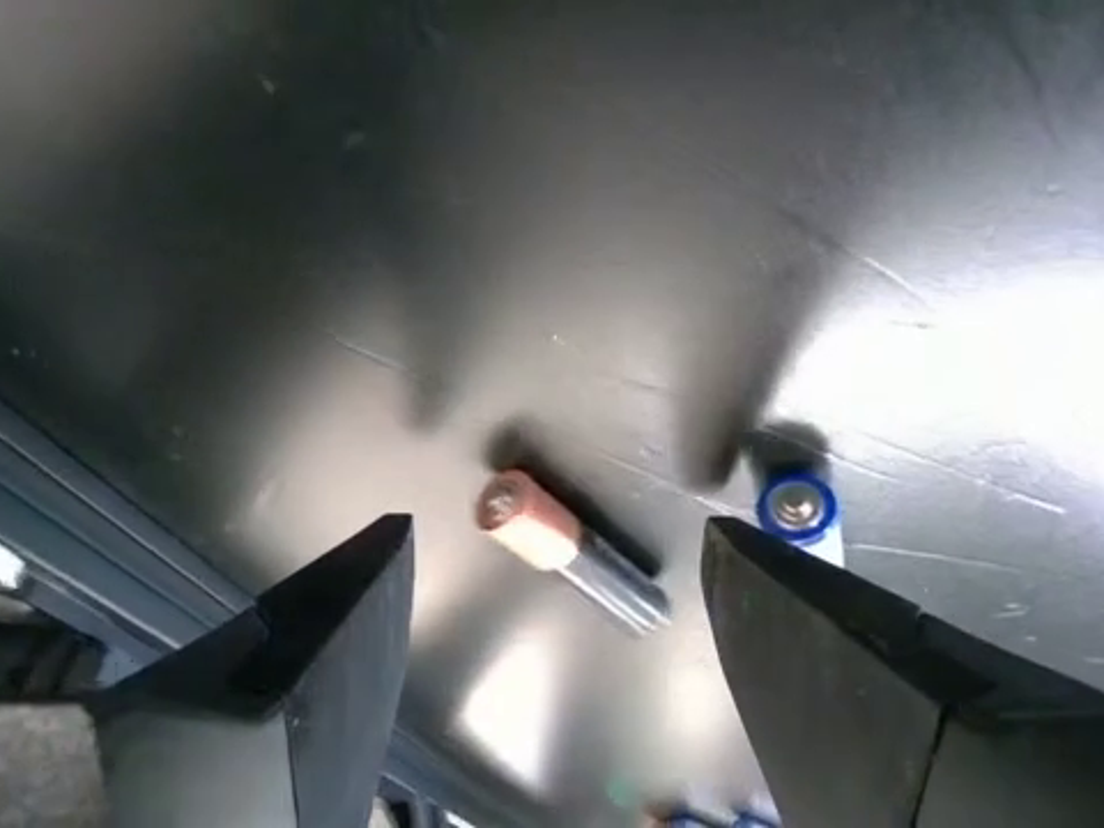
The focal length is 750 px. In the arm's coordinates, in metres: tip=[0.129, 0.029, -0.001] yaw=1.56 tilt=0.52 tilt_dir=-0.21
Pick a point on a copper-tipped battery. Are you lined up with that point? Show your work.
Copper-tipped battery: at (566, 548)
Going straight down, the gripper lands at: (559, 538)
Offset right in the image ≈ 0.001 m
Offset up in the image ≈ -0.003 m
Image right, in the arm's axes = (cos(yaw), sin(yaw)) = (cos(1.56), sin(1.56)) = (0.011, 1.000)
Image up, in the arm's axes = (-sin(yaw), cos(yaw)) = (-1.000, 0.011)
Move = offset right × image right + offset up × image up = 0.001 × (0.011, 1.000) + (-0.003) × (-1.000, 0.011) = (0.003, 0.001) m
Target = tip + move = (0.129, 0.029) + (0.003, 0.001) = (0.132, 0.030) m
Distance to move = √(0.003² + 0.001²) = 0.003 m
Lined up (within 0.02 m)? 0.003 < 0.02, so yes
